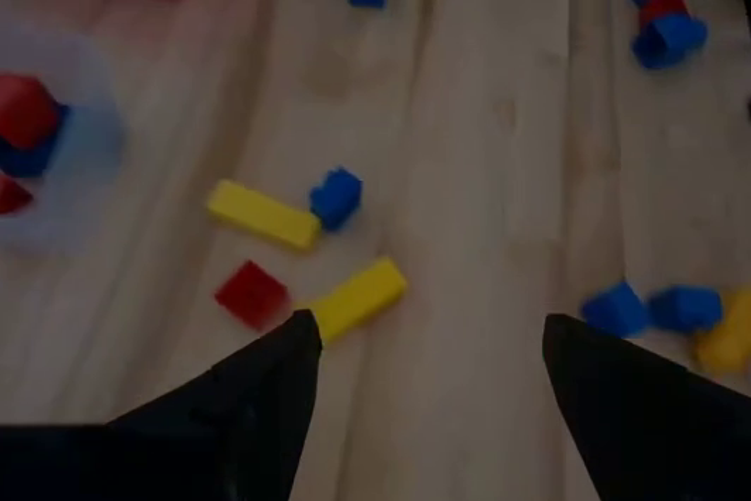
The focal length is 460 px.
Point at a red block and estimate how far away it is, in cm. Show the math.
Location: (251, 295)
Opposite edges: (230, 278), (275, 312)
Size in pixels = sqrt((275 - 230)^2 + (312 - 278)^2) = 56 px
Real size: about 3.4 cm
Distance = focal length * real size / size in pixels = 460 * 3.4 / 56 = 27.9 cm
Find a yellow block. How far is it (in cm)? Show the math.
Location: (240, 205)
Opposite edges: (212, 195), (316, 235)
Size in pixels = sqrt((316 - 212)^2 + (235 - 195)^2) = 111 px
Real size: about 7.5 cm
Distance = focal length * real size / size in pixels = 460 * 7.5 / 111 = 31.1 cm
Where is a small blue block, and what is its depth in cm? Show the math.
Location: (336, 195)
Opposite edges: (319, 217), (353, 176)
Size in pixels = sqrt((353 - 319)^2 + (217 - 176)^2) = 53 px
Real size: about 3.6 cm
Distance = focal length * real size / size in pixels = 460 * 3.6 / 53 = 31.2 cm
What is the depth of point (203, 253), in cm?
30.3
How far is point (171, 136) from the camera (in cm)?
33.2
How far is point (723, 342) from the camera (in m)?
0.303
